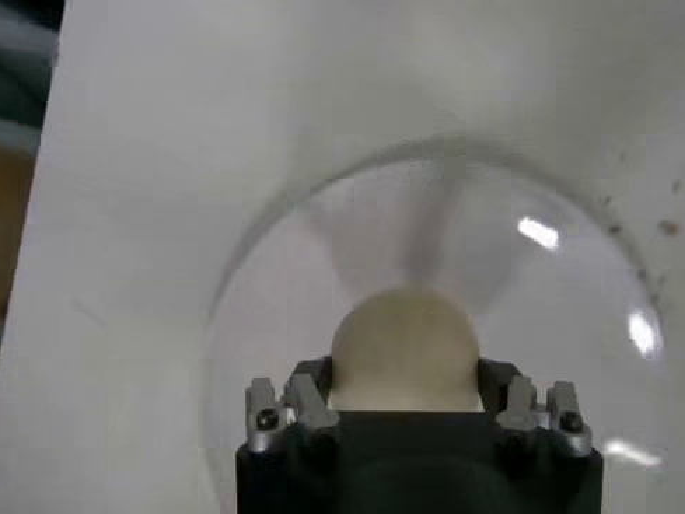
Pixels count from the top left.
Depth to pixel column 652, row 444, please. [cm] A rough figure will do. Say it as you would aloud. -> thirty centimetres
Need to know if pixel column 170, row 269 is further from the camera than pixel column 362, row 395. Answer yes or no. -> yes
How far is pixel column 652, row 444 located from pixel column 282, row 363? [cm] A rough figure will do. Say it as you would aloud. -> twenty-six centimetres
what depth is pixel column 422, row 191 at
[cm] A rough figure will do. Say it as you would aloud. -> twenty-nine centimetres
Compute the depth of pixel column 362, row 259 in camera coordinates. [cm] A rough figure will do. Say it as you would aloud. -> thirty centimetres
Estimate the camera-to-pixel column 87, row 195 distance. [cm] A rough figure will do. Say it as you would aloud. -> thirty-two centimetres
